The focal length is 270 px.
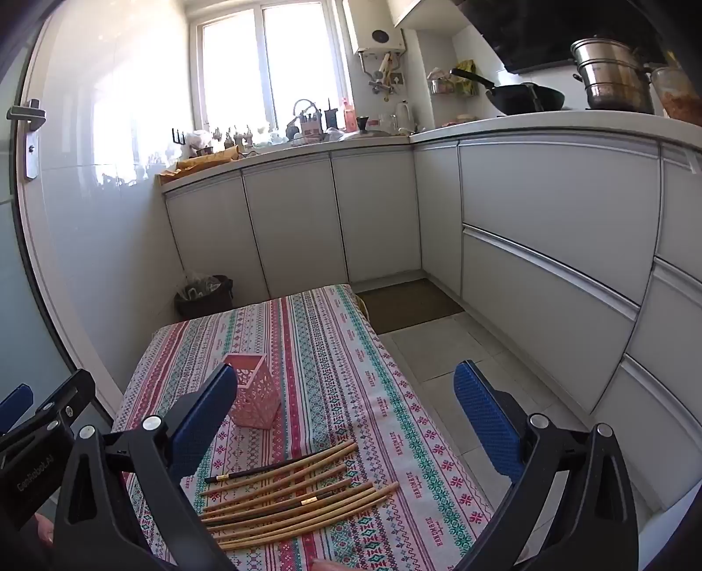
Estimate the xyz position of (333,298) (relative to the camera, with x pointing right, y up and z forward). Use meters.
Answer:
(-0.034, -0.020, 0.705)

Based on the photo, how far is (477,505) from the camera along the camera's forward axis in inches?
8.02

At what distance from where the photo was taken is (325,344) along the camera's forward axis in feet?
1.793

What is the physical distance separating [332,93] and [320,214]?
1031mm

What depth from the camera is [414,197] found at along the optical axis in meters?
1.211

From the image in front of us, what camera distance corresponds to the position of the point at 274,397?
395 mm

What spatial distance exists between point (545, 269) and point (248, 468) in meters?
0.765

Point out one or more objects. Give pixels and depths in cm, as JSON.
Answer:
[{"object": "brown mat", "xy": [408, 303], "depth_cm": 122.0}, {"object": "wok", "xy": [522, 97], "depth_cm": 55.9}]

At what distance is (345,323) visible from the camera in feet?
1.970

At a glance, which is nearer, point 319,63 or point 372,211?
point 372,211

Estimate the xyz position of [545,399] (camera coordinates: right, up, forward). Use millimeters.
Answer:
(597, -326, 600)

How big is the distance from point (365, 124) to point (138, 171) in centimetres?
107.1

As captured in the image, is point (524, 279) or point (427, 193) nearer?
point (524, 279)

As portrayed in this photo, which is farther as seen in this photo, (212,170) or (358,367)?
(212,170)

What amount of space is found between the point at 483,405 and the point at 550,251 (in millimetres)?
658

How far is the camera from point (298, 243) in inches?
47.01

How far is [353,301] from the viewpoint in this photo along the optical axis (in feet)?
2.265

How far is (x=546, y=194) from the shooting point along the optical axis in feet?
1.618
